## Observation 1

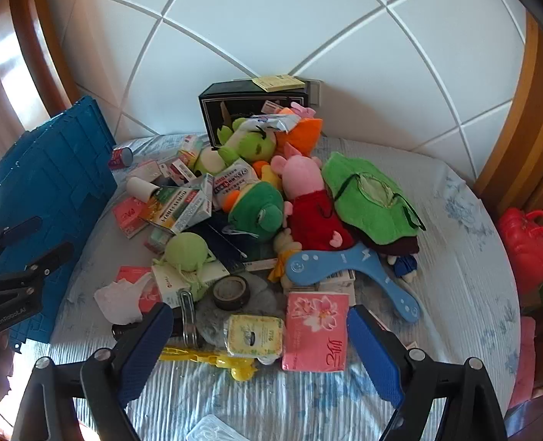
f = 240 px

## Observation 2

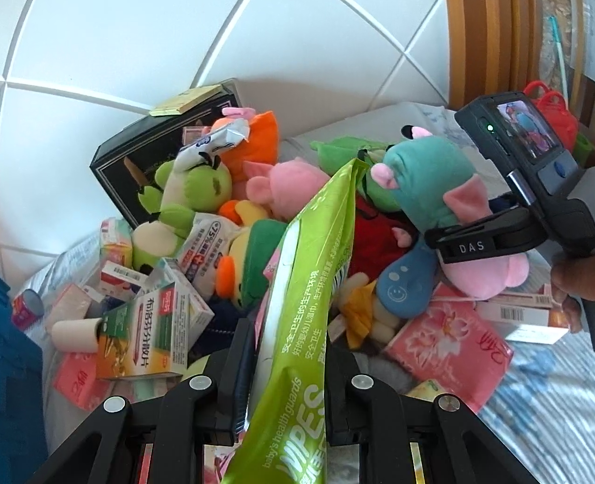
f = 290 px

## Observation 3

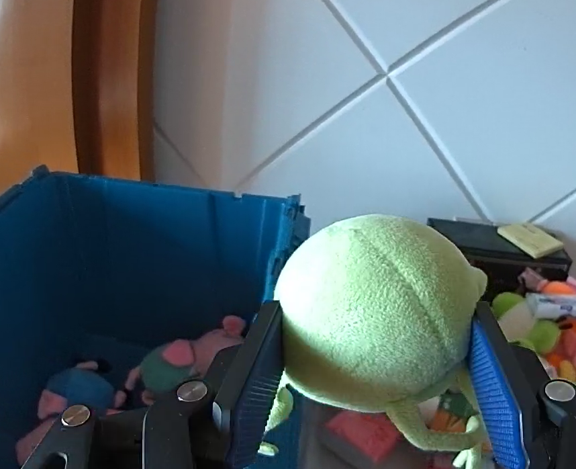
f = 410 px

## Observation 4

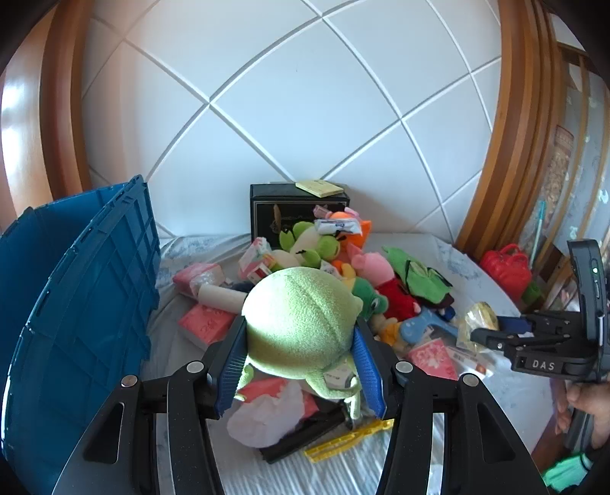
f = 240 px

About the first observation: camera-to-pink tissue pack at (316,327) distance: 11.7 inches
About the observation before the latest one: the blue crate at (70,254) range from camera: 23.5 inches
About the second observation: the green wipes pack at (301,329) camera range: 3.5 inches
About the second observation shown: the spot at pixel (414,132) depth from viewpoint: 11.7 inches
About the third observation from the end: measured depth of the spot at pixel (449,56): 24.0 inches
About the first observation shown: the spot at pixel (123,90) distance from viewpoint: 25.4 inches
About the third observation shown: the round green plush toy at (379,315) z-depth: 4.0 inches
